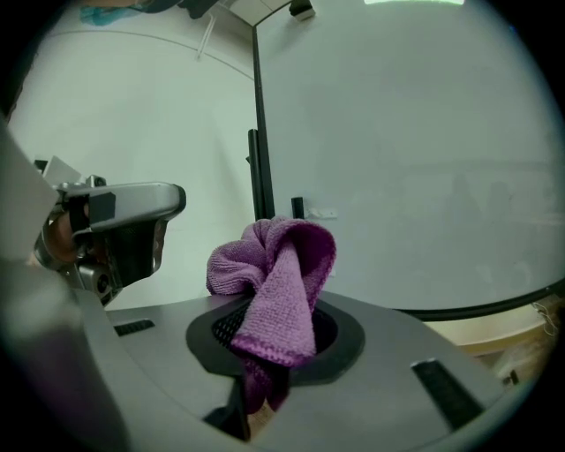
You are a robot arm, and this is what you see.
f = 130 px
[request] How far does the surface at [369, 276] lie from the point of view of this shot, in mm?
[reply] approximately 144mm
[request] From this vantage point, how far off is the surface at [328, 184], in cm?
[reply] approximately 16.5cm
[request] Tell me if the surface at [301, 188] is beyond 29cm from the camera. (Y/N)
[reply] N
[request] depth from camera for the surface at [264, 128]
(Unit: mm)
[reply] approximately 219mm
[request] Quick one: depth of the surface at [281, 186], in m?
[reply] approximately 0.209m
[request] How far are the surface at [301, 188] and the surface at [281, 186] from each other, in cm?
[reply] approximately 3.7cm
